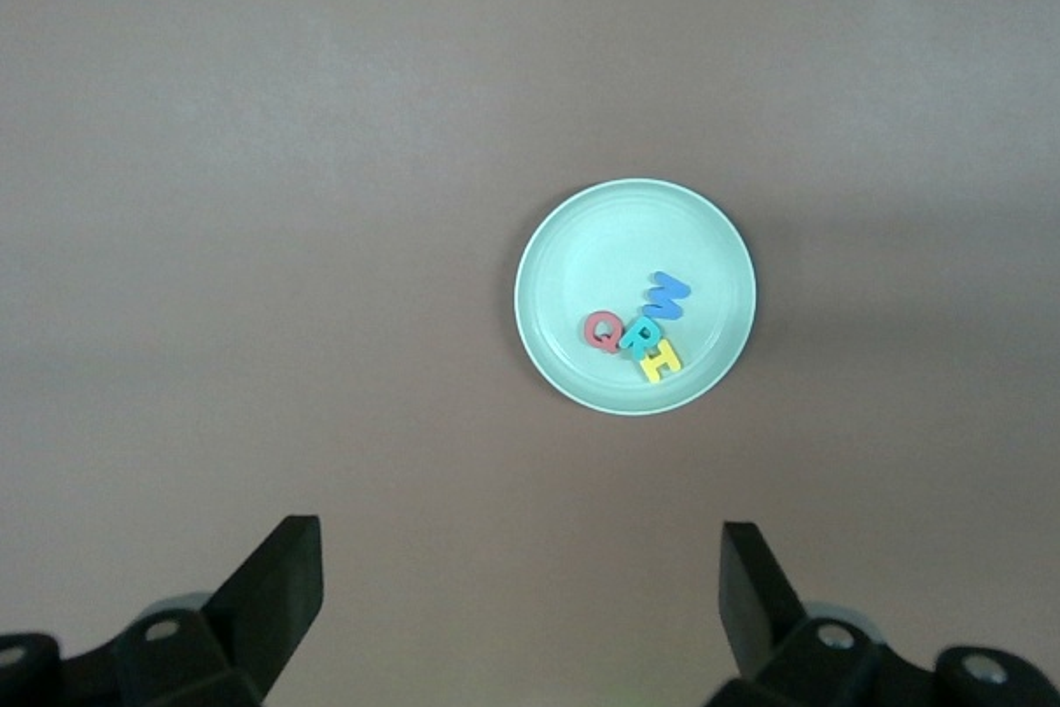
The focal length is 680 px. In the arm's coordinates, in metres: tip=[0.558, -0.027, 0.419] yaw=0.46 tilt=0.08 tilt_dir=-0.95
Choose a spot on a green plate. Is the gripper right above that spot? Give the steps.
Green plate: at (700, 230)
Where the gripper would land: (547, 292)
Error right in the image ≈ 0.129 m
Error up in the image ≈ 0.051 m
Image right, in the arm's axes = (cos(yaw), sin(yaw)) = (cos(0.46), sin(0.46)) = (0.896, 0.444)
Image up, in the arm's axes = (-sin(yaw), cos(yaw)) = (-0.444, 0.896)
Move = error right × image right + error up × image up = 0.129 × (0.896, 0.444) + 0.051 × (-0.444, 0.896) = (0.093, 0.103) m
New position = tip + move = (0.558, -0.027) + (0.093, 0.103) = (0.651, 0.076) m
Distance to move = √(0.093² + 0.103²) = 0.139 m
Lined up (within 0.02 m)? 0.139 ≥ 0.02, so no
